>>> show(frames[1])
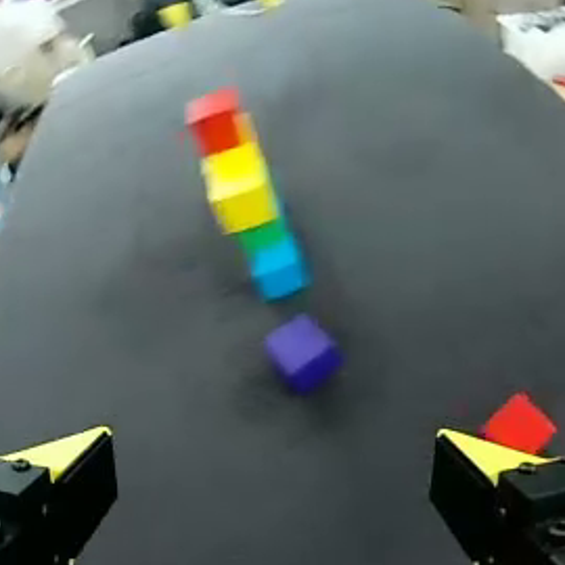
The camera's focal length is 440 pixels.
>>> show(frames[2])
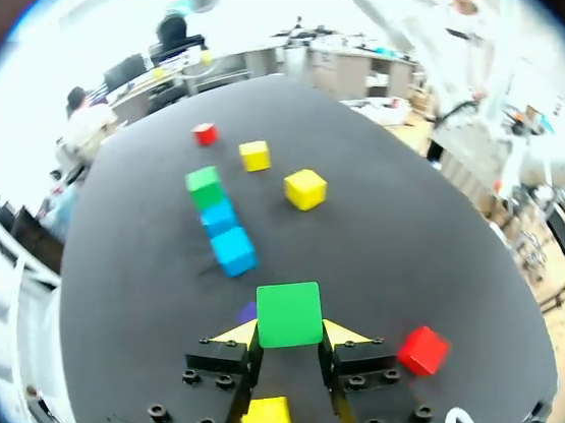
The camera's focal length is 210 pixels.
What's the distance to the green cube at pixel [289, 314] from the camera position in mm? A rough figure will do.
100 millimetres.
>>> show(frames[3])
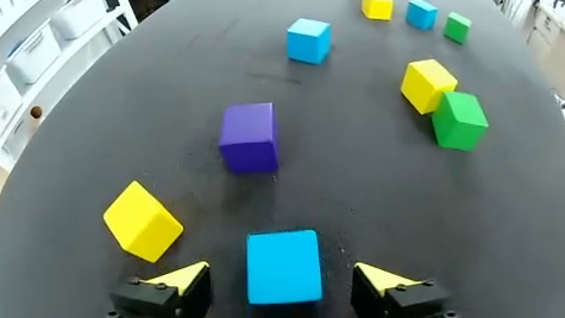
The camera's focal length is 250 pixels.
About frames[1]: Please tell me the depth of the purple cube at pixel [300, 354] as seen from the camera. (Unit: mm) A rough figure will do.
253 millimetres.
